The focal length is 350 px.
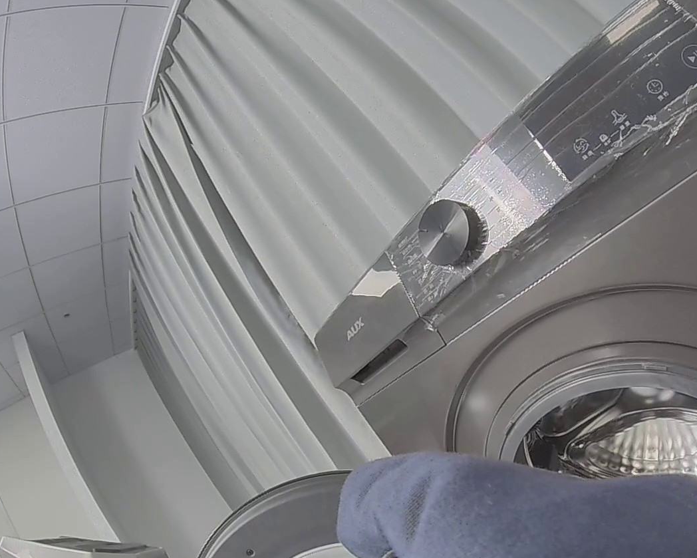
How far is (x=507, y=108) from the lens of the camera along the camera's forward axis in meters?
0.706

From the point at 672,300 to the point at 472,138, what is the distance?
75.2 centimetres

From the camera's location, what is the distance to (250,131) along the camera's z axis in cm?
139.8

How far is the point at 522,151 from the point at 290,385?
4.346ft

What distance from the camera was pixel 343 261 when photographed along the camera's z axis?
1.163 m

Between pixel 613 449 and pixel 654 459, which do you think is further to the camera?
pixel 613 449

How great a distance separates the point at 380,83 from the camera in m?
0.935

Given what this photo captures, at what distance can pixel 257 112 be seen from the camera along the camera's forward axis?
1.338 meters

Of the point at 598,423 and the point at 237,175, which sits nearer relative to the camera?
the point at 598,423

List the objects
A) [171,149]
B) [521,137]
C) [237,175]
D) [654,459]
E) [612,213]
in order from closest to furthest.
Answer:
[612,213] < [521,137] < [654,459] < [237,175] < [171,149]

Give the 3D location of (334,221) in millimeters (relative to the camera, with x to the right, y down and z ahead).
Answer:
(-45, -186, 1157)

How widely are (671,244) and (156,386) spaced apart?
459.5 cm

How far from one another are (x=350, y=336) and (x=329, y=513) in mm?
222

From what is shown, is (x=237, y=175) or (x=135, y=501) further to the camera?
(x=135, y=501)

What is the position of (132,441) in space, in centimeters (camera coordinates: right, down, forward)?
(-249.8, 163.2, 333.3)

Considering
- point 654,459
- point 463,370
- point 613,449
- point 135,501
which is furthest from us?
point 135,501

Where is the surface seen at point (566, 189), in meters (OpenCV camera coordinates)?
(0.155, -0.074, 0.226)

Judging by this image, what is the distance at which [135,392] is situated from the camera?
3.732 metres

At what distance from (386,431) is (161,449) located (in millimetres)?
3972

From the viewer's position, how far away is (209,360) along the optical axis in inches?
74.40

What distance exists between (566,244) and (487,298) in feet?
0.285

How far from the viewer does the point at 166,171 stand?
1870 millimetres

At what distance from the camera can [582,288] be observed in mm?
236
